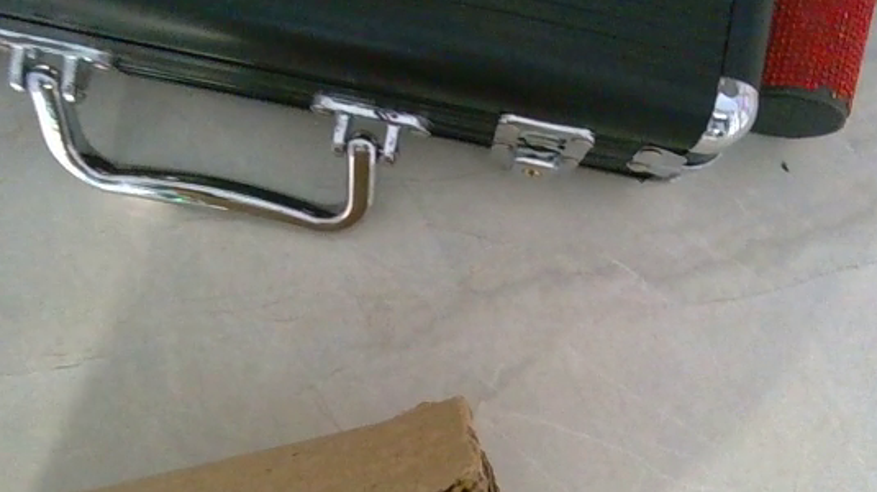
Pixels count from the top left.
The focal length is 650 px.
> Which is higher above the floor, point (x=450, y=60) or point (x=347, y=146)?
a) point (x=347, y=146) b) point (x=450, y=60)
b
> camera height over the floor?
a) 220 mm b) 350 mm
a
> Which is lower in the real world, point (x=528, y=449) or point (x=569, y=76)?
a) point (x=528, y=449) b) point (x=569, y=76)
a
